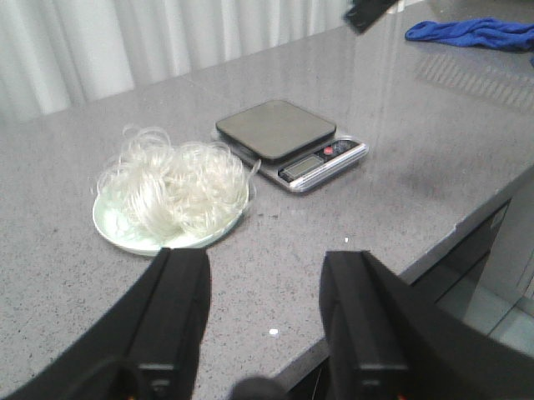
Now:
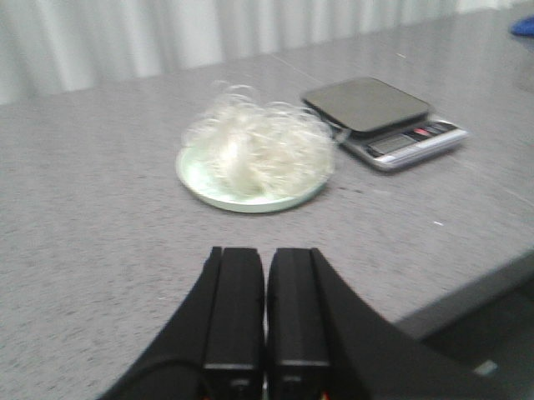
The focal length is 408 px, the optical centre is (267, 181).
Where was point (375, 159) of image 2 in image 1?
[288, 184]
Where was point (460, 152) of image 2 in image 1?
[364, 165]
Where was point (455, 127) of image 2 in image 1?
[357, 144]
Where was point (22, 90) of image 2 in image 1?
out of view
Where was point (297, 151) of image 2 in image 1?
[213, 188]
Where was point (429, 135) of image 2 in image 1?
[335, 154]
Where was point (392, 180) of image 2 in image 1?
[305, 201]
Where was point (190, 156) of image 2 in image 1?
[104, 204]
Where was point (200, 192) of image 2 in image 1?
[118, 241]
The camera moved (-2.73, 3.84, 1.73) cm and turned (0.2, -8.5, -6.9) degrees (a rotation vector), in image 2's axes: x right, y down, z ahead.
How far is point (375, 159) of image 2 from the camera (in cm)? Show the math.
In image 1: (288, 184)
Lens distortion: small
Corrected for the turn = (288, 184) rotated by (-0.2, 8.5, 6.9) degrees = (349, 192)
Parallax in y = 192 - 159 = 33 px
Pixels from centre = 192 - 181 = 11 px
Depth = (focal length * move down - pixels from centre * move ahead) / parallax = (408 * 3.84 - 11 * 1.73) / 33 = (1566.72 - 19.03) / 33 = 1547.69 / 33 = 46.9 cm
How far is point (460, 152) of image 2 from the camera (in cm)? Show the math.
In image 1: (364, 165)
Lens distortion: small
Corrected for the turn = (364, 165) rotated by (-0.2, 8.5, 6.9) degrees = (432, 182)
Parallax in y = 182 - 152 = 30 px
Pixels from centre = 182 - 181 = 1 px
Depth = (focal length * move down - pixels from centre * move ahead) / parallax = (408 * 3.84 - 1 * 1.73) / 30 = (1566.72 - 1.73) / 30 = 1564.99 / 30 = 52.2 cm
